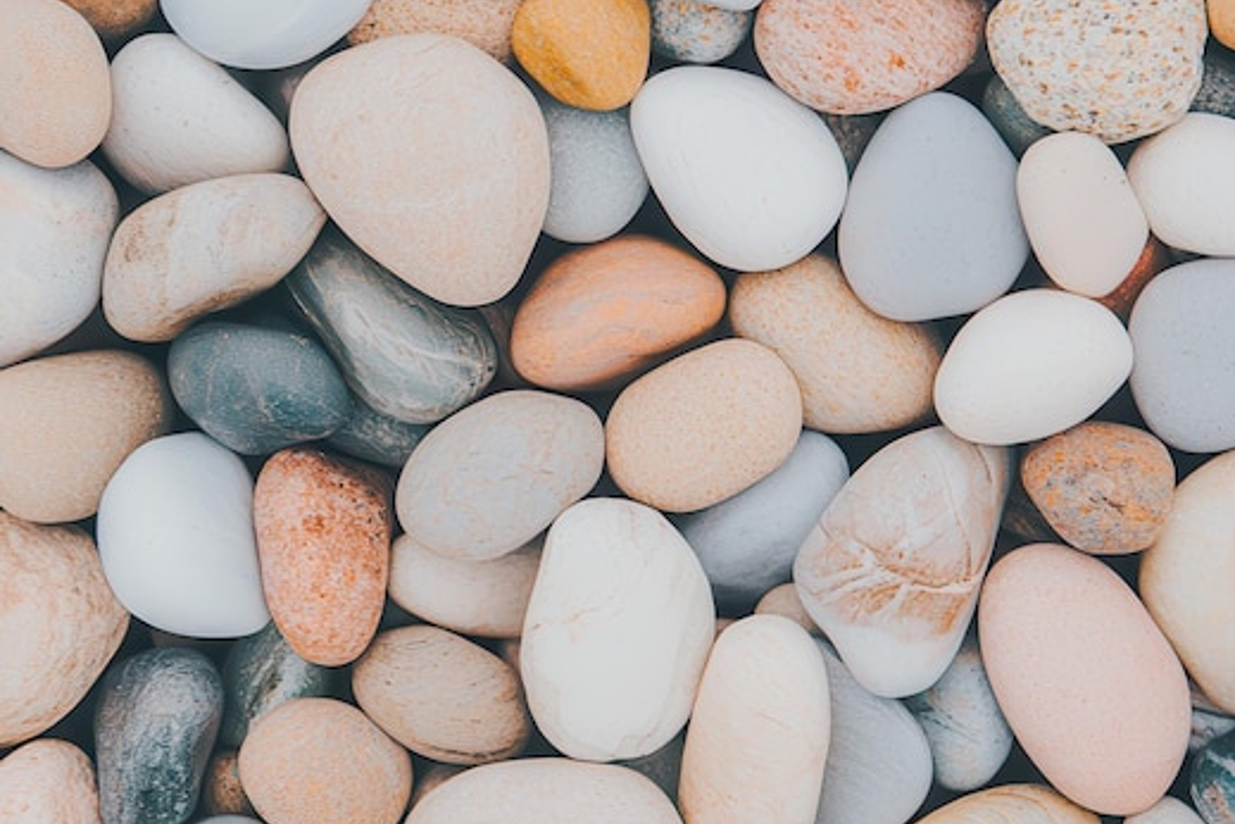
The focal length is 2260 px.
1. How far into the scene is pixel column 427, row 244, counting from the camera, in cm?
Close to 38.7 cm.
2. Compute the norm of the vector from pixel column 34, row 127 to the tan pebble seen at column 864, row 27. [cm]
roughly 14.3 cm
3. What's the depth of the tan pebble seen at column 864, row 27 in this frame, in cm?
It's roughly 40.0 cm from the lens.
